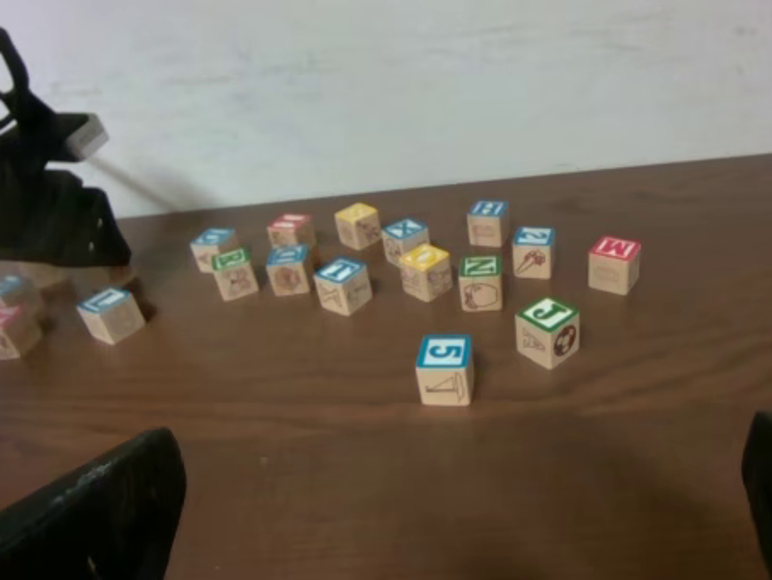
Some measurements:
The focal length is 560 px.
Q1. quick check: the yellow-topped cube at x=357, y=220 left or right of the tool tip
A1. Left, no doubt.

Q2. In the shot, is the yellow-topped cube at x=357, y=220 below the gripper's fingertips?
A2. No.

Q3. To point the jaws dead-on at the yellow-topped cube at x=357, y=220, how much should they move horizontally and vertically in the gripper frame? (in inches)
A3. Move the gripper 3.4 inches left and 3.7 inches down.

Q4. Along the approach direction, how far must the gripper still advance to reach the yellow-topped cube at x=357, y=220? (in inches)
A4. Looks like 15.7 inches.

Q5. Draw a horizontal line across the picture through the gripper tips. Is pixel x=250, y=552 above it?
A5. No.

